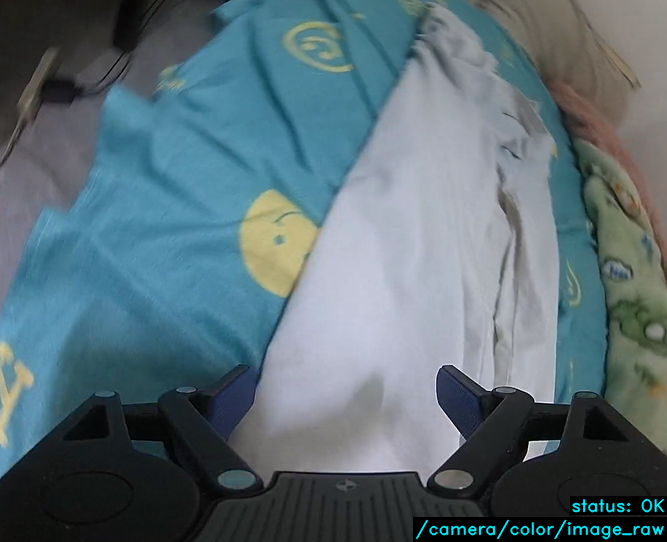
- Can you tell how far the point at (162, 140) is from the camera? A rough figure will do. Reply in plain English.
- About 193 mm from the camera.
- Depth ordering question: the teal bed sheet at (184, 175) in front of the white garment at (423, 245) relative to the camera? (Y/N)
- Y
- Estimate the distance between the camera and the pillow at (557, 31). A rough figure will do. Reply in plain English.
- I'd estimate 692 mm.
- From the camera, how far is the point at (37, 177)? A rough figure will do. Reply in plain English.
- It's about 470 mm away.
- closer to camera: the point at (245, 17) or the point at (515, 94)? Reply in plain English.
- Closer: the point at (245, 17)
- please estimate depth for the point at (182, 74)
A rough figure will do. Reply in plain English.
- 244 mm, roughly.
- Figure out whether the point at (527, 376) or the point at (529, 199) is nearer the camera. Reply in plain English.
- Closer: the point at (527, 376)
